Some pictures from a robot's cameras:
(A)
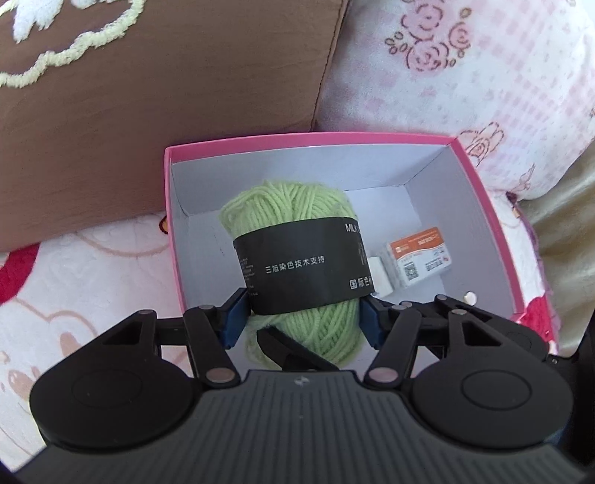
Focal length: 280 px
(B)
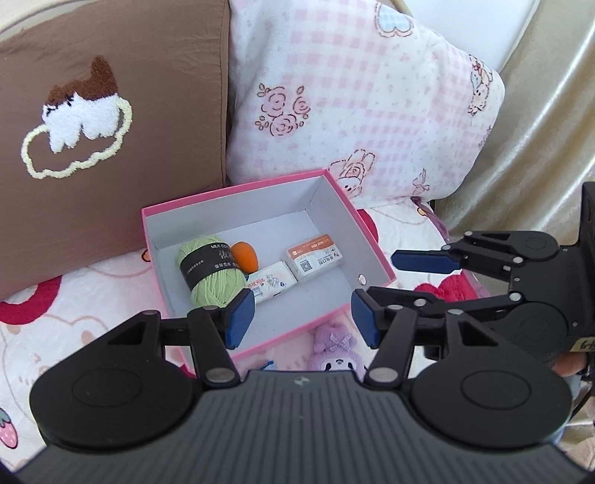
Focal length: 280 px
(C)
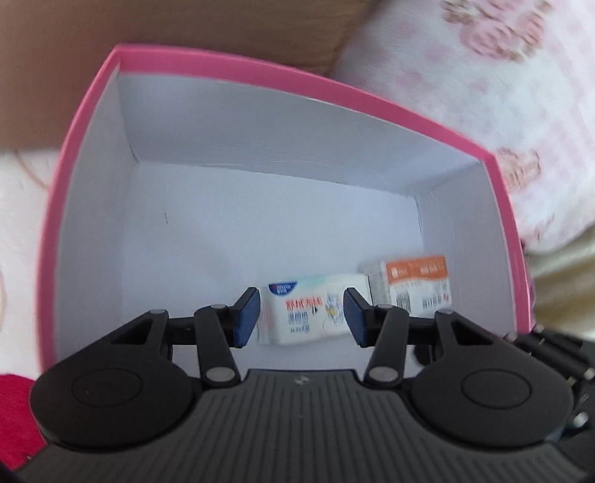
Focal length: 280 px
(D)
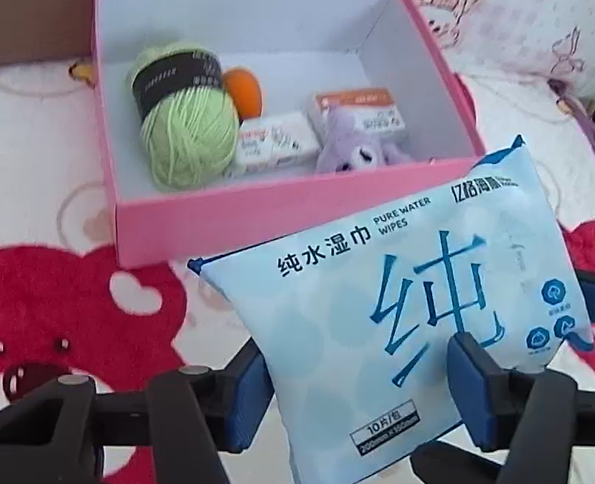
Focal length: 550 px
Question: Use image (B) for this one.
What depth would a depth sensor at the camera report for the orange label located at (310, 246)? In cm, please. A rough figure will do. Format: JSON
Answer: {"answer_cm": 44}

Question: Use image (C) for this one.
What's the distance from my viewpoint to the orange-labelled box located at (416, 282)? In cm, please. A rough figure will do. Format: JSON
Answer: {"answer_cm": 21}

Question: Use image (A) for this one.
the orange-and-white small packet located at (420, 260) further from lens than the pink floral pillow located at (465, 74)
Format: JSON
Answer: {"answer": true}

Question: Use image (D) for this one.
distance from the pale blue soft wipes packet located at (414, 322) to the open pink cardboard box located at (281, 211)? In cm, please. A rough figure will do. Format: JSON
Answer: {"answer_cm": 25}

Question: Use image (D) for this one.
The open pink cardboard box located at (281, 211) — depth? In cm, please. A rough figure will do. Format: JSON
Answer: {"answer_cm": 39}

